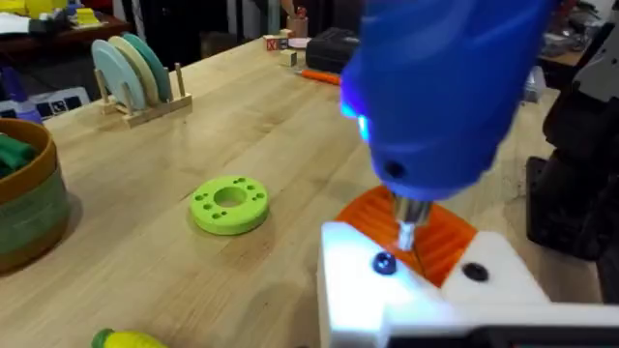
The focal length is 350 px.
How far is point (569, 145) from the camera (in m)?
0.373
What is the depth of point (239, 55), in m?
0.880
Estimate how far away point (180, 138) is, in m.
0.542
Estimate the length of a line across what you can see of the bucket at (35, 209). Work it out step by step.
Actual size ~ 13.7 cm
Edge pixels: (34, 124), (34, 258)
Apparent size = 258 - 124 = 134 px
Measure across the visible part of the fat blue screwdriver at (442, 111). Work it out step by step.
Actual size ~ 5.7 cm
Edge pixels: (342, 76), (505, 134)
Apparent size = sqrt((505 - 342)**2 + (134 - 76)**2) = 173 px
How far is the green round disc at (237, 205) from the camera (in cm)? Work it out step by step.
Actual size ~ 8.5 cm
Edge pixels: (191, 205), (267, 205)
Apparent size = 267 - 191 = 76 px
Depth = focal length * actual size / apparent size = 350 * 8.5 / 76 = 39.1 cm
